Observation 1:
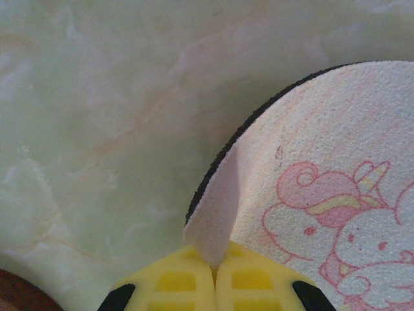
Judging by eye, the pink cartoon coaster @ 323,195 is 8.5 centimeters from the camera.
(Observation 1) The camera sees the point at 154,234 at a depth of 10.1 centimeters.
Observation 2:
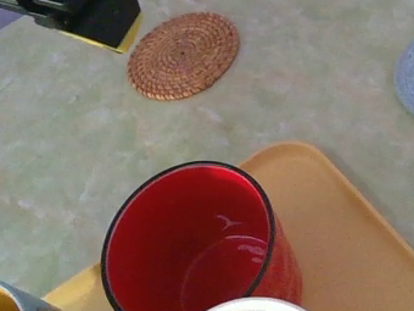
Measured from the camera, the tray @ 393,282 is 26.2 centimeters away.
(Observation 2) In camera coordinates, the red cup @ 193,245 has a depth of 30.0 centimeters.
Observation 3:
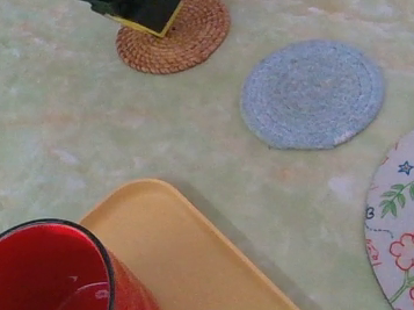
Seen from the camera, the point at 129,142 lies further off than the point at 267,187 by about 5.1 centimeters.
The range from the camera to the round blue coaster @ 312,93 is 34.0 centimeters.
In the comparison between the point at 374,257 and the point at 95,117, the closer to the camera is the point at 374,257.
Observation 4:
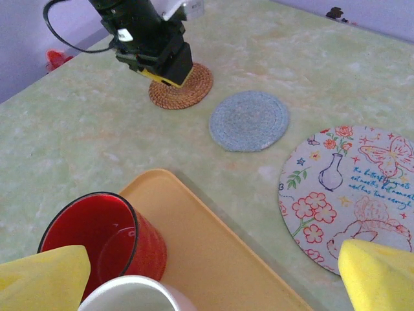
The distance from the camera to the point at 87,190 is 33.9 centimeters.
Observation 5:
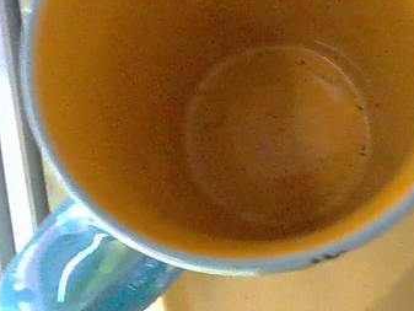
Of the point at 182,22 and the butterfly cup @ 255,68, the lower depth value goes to the point at 182,22.
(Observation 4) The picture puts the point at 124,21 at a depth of 27.1 centimeters.
